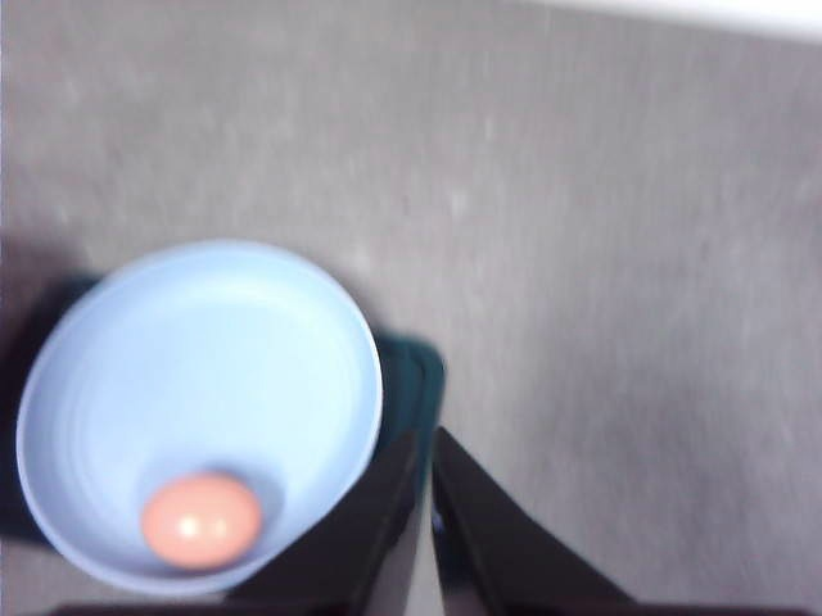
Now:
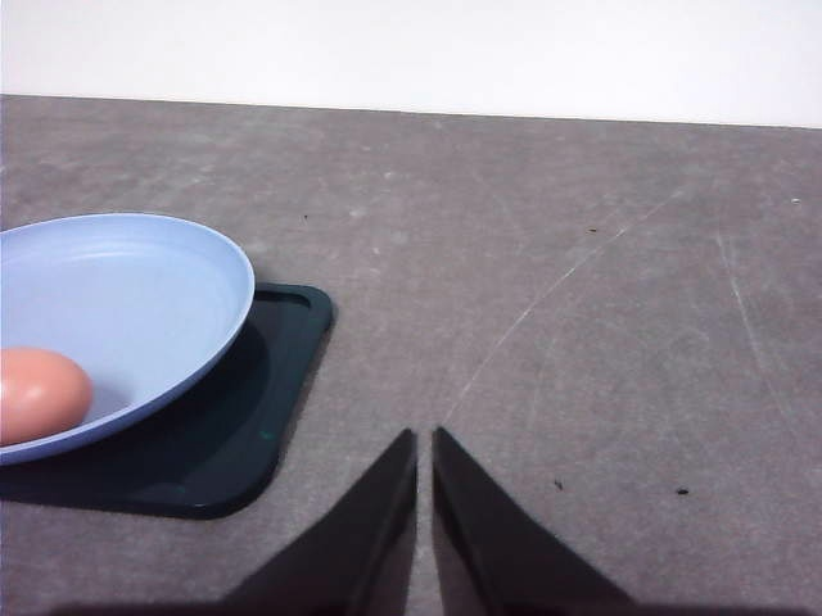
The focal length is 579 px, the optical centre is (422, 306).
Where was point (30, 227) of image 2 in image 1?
[152, 263]
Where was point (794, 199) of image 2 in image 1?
out of view
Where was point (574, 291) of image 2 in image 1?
[673, 354]
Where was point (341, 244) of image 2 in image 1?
[444, 259]
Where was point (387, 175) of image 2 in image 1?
[488, 129]
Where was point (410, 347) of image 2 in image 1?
[514, 424]
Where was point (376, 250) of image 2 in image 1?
[480, 272]
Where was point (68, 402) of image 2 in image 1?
[247, 525]
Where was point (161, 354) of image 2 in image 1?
[298, 427]
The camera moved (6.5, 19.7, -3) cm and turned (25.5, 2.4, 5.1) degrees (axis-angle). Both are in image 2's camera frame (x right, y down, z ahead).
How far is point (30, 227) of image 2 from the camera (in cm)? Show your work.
Same point in image 1: (152, 263)
Lens distortion: small
With the camera's turn undone = (152, 263) rotated by (-25.5, -2.4, -5.1) degrees = (107, 562)
Shift in y = 562 - 227 = 335 px
Pixels from centre = 562 - 306 = 256 px
Depth = (focal length * move down - pixels from centre * move ahead) / shift = (579 * 19.7 - 256 * (-3)) / 335 = (11406.3 - (-768)) / 335 = 12174.3 / 335 = 36.3 cm
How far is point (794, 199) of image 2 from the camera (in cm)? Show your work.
Same point in image 1: out of view, so can't triangulate
Estimated depth: about 51.6 cm
